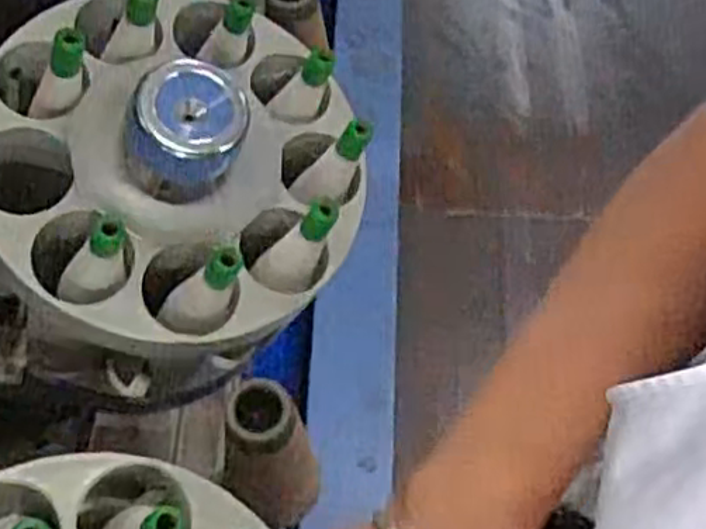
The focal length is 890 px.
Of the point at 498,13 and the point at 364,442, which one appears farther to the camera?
the point at 498,13

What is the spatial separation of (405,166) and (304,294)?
950 millimetres

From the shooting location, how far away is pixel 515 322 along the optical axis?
5.299 feet

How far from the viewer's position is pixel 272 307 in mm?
532

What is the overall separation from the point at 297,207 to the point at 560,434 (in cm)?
26.4

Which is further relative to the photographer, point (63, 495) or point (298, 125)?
point (298, 125)

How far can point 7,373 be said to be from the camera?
615 millimetres

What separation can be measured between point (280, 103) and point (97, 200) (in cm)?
14.0

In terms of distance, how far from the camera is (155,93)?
1.599 feet

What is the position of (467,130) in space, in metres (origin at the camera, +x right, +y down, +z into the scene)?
(0.195, -0.229, 1.507)

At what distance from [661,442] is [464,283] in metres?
1.322

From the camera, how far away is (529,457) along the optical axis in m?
0.349

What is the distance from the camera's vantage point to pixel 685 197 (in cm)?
33.8

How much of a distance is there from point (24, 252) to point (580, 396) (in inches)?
12.06

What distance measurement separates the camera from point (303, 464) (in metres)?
0.664

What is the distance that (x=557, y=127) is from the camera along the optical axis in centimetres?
153.7

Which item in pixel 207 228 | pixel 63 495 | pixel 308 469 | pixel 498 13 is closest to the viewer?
pixel 63 495

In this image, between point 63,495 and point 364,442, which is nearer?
point 63,495

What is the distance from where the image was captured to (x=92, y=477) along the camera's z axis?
467 millimetres

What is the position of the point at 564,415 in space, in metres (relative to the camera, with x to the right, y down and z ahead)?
(0.079, 0.055, 0.346)

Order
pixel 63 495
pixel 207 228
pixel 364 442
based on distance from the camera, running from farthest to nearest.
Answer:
pixel 364 442 > pixel 207 228 > pixel 63 495

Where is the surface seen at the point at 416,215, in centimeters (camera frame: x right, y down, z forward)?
(10.6, -8.3, 149.0)

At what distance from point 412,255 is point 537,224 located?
219 mm
